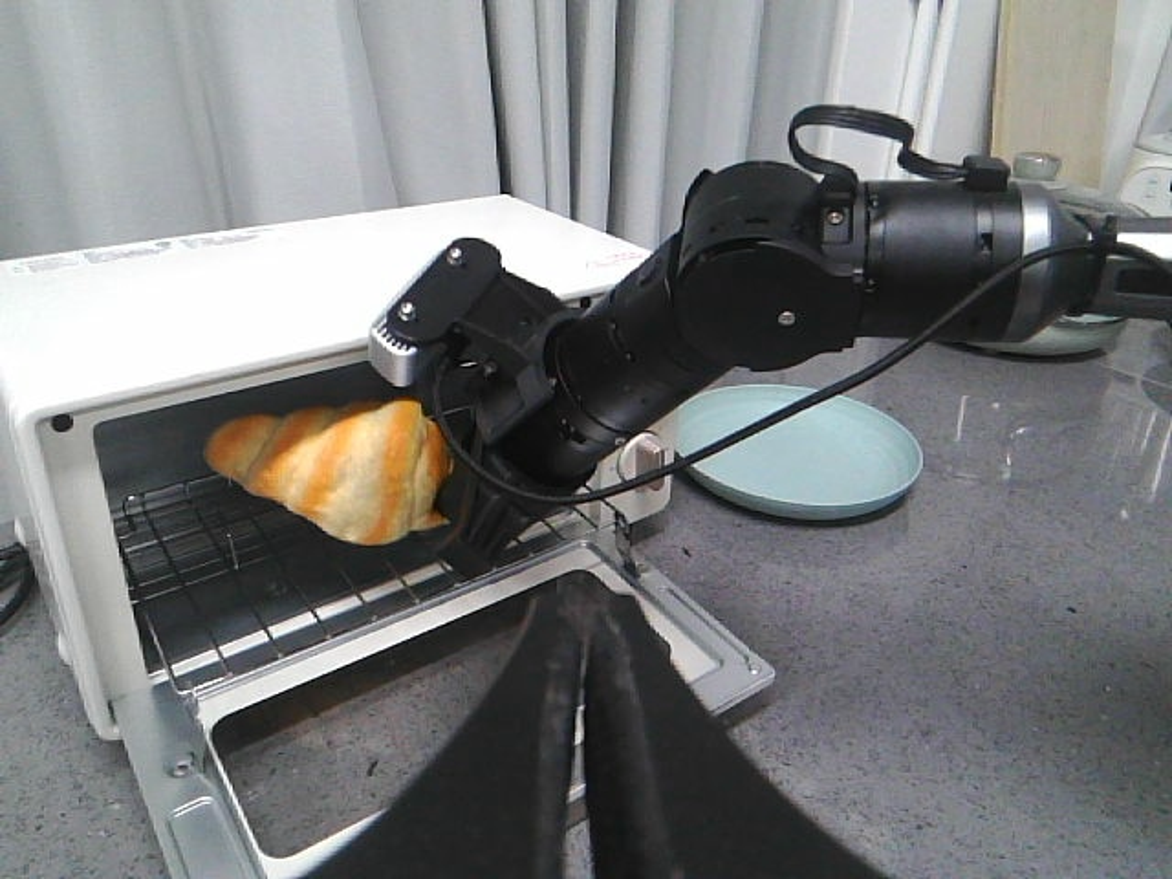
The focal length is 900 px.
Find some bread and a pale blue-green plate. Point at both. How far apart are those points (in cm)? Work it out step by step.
Bread: at (359, 467), depth ~ 46.3 cm
Pale blue-green plate: at (835, 462), depth ~ 73.2 cm
Gap across the image ~ 31.8 cm
Depth gap = 73.2 - 46.3 = 26.9 cm
Distance = sqrt(gap across the image**2 + depth gap**2) = sqrt(31.8**2 + 26.9**2) = 41.7 cm
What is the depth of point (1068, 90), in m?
1.120
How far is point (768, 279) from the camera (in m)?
0.297
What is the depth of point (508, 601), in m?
0.520
